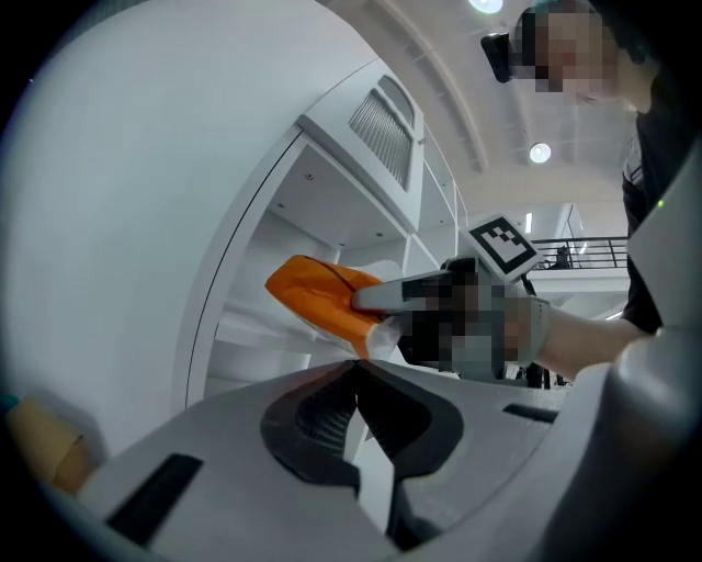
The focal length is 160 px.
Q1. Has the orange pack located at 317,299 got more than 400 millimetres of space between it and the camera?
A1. No.

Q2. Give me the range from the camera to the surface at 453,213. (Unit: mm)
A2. Approx. 692 millimetres.

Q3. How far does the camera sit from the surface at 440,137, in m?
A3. Approx. 2.960 metres.

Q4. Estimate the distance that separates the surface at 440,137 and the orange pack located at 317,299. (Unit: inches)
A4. Approx. 193.5 inches.

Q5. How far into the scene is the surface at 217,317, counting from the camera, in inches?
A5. Approx. 4.7 inches.

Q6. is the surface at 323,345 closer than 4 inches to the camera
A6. No.

